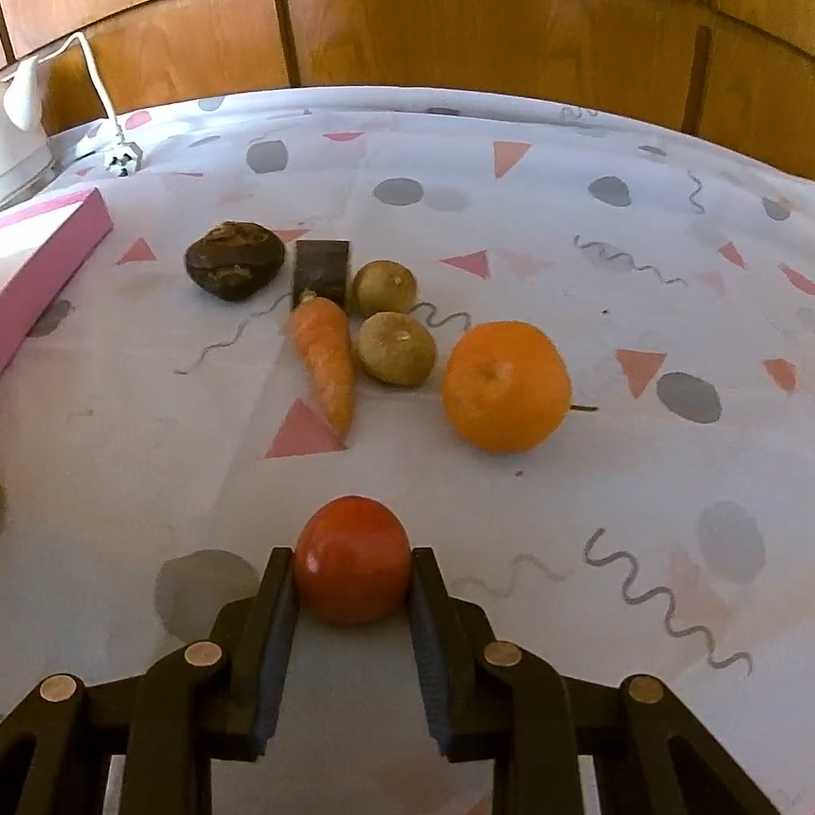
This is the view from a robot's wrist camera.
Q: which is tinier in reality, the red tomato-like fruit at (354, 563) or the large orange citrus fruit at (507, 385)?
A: The red tomato-like fruit.
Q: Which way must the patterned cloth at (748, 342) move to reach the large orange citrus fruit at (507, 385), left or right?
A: Left.
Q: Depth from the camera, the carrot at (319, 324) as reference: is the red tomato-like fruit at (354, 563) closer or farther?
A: Closer.
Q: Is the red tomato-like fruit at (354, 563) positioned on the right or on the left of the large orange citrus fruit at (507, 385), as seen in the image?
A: Left.
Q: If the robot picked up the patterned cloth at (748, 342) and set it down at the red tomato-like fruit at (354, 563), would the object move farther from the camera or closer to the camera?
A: Closer.
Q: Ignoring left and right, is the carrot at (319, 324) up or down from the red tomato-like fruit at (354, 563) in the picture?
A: Up.
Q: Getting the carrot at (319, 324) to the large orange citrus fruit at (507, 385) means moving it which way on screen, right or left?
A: Right.
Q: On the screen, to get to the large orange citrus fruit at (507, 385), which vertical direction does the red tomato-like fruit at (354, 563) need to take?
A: Up.
